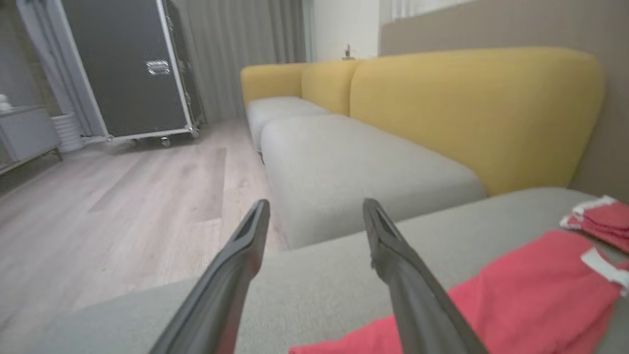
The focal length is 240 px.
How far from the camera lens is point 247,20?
9.596 ft

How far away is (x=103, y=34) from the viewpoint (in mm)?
1741

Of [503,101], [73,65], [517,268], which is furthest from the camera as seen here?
[73,65]

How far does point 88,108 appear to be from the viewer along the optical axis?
2.698 metres

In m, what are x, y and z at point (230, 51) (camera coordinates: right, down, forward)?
(-1.055, -1.719, 3.000)

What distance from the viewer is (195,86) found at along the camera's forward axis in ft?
9.155

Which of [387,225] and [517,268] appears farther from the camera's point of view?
[517,268]

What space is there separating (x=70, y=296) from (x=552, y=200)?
55.75 inches

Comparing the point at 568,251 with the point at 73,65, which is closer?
the point at 568,251

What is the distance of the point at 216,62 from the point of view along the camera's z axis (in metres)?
3.000

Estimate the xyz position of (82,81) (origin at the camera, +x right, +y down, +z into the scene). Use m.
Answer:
(-2.598, -1.188, 2.561)

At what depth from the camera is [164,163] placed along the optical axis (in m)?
1.867

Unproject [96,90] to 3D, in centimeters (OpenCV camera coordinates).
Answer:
(-176.4, -78.4, 187.0)

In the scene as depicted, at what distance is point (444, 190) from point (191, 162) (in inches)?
69.89

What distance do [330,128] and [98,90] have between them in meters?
2.029

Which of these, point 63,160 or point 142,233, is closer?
point 142,233

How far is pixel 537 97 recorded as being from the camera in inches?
23.24

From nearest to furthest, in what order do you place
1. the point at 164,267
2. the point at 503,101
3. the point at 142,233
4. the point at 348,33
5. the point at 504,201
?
1. the point at 504,201
2. the point at 503,101
3. the point at 164,267
4. the point at 142,233
5. the point at 348,33

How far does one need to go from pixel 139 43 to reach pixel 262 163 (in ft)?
4.563

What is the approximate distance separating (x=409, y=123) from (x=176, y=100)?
78.51 inches

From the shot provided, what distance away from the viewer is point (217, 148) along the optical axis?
2141 millimetres

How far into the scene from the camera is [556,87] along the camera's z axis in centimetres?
57.2

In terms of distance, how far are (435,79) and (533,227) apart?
26.72 inches
